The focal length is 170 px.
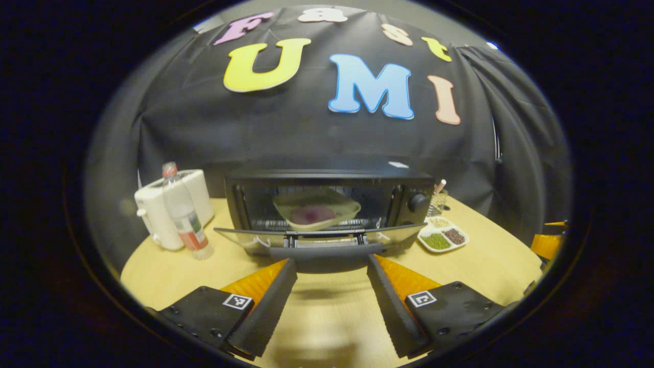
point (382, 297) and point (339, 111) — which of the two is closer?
point (382, 297)

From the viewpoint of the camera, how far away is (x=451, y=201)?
1.958 ft

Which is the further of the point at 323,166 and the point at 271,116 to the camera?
the point at 271,116

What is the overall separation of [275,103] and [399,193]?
52.3 centimetres

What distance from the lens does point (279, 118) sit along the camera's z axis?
51.8cm

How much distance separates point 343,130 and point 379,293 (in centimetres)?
58.3

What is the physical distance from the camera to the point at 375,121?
1.881 ft

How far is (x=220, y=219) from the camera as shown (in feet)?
1.476

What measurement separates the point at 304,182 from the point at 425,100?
2.422ft

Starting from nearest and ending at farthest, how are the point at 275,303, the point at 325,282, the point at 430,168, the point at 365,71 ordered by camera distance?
the point at 275,303 < the point at 325,282 < the point at 365,71 < the point at 430,168

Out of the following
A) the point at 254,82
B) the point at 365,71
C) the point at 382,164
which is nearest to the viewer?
the point at 382,164

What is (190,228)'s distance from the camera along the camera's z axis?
0.796 feet

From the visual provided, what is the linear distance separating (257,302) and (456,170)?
95.2 cm

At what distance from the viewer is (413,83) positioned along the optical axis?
530mm

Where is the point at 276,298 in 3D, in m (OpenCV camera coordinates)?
(-0.034, 0.085, 0.083)

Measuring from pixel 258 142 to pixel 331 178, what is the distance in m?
0.425

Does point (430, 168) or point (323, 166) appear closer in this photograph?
point (323, 166)

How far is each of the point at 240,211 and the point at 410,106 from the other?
0.746 metres

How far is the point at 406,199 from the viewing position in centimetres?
26.2

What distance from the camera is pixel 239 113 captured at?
1.566 feet

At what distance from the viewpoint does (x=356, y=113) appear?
55.5cm

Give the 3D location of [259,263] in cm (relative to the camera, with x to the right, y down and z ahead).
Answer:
(-14.6, 18.9, 29.8)

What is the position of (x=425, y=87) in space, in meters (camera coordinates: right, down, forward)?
(0.480, -0.551, 0.538)
